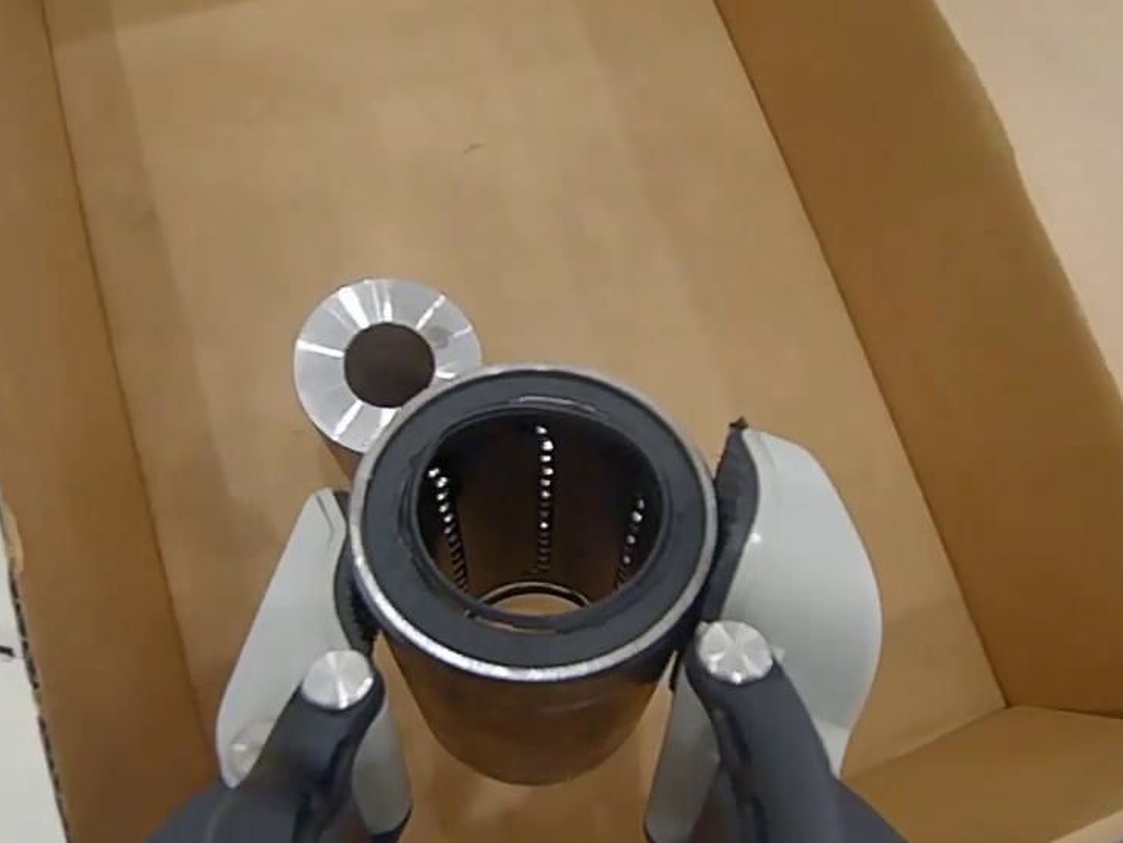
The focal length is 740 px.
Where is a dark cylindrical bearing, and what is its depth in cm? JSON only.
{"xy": [527, 691], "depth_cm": 9.6}
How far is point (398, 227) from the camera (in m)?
0.21
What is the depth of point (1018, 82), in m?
0.17
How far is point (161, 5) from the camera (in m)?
0.21
